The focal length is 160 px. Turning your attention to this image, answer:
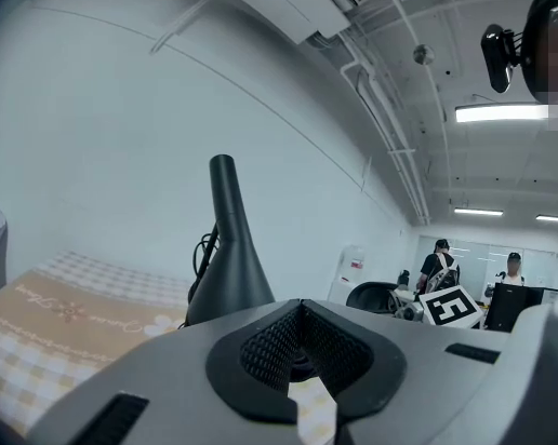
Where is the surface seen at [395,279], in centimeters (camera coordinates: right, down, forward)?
(305.7, 155.4, 358.9)

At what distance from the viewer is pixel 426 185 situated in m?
3.128

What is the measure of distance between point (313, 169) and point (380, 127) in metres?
1.103

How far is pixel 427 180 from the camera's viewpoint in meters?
3.006

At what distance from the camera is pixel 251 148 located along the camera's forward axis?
1.158 metres

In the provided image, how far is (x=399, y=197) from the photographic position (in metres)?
3.288

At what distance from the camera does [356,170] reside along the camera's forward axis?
202.5cm

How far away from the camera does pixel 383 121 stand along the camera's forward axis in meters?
1.492

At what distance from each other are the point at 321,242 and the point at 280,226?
0.581 meters

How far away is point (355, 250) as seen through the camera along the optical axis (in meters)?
1.852

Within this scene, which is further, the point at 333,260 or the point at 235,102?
the point at 333,260

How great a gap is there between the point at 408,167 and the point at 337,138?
1508mm

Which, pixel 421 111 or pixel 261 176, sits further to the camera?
pixel 421 111

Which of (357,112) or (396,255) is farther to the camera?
(396,255)

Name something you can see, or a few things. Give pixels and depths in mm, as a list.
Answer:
- lamp (228, 254): 216 mm

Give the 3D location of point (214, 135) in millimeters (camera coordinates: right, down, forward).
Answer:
(-442, -578, 999)

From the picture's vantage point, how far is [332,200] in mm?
1755

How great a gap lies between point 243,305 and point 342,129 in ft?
7.260
